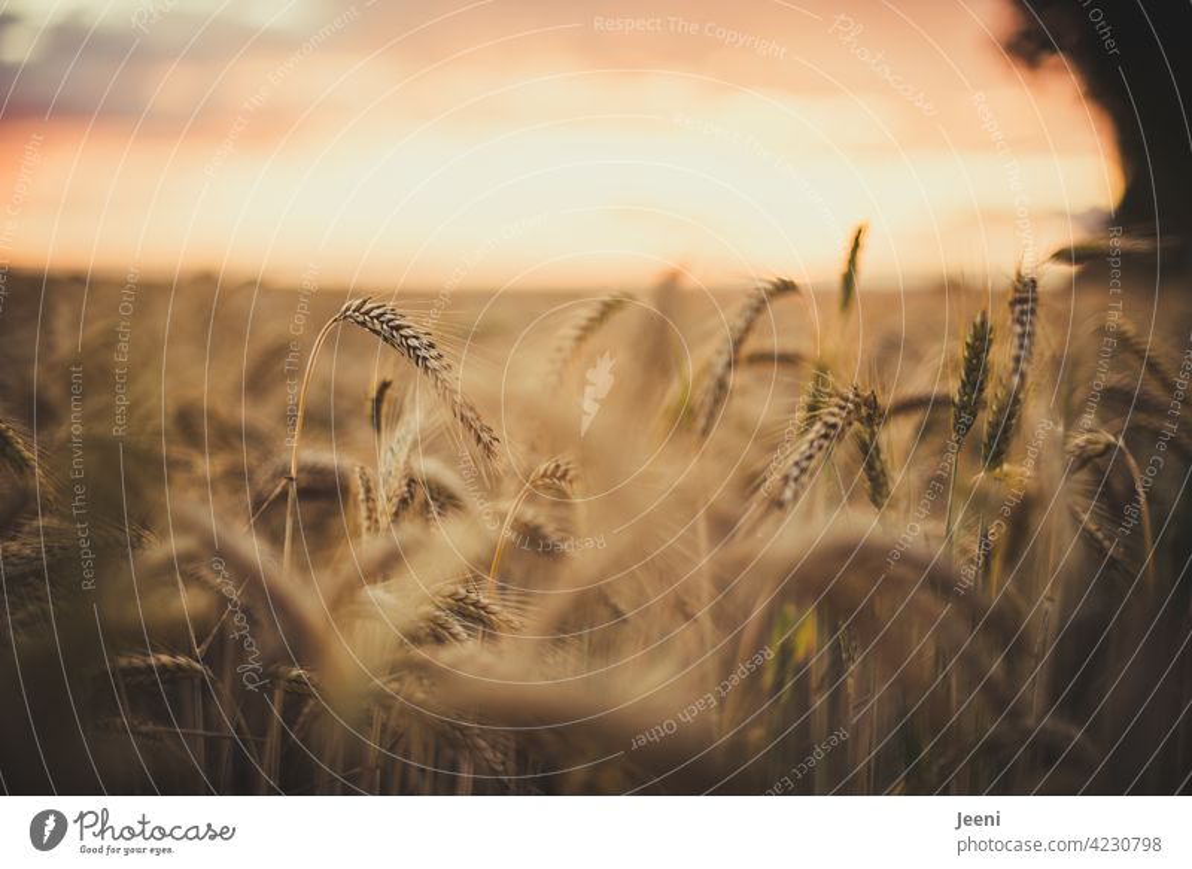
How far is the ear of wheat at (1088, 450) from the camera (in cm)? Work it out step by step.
Endpoints: (1068, 465), (1116, 439)
Real size ≈ 2.8 cm
Size in pixels = sqrt((1116 - 1068)^2 + (465 - 439)^2) = 55 px
Focal length ≈ 1140 px
Depth = focal length * real size / size in pixels = 1140 * 2.8 / 55 = 58.0 cm
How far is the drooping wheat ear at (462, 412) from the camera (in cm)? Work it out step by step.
Endpoints: (283, 551), (499, 438)
Real size ≈ 11.9 cm
Size in pixels = sqrt((499 - 283)^2 + (551 - 438)^2) = 244 px
Depth = focal length * real size / size in pixels = 1140 * 11.9 / 244 = 55.6 cm
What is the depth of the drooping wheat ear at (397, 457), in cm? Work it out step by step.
Endpoints: (415, 406), (383, 523)
Real size ≈ 6.0 cm
Size in pixels = sqrt((415 - 383)^2 + (523 - 406)^2) = 121 px
Depth = focal length * real size / size in pixels = 1140 * 6.0 / 121 = 56.5 cm
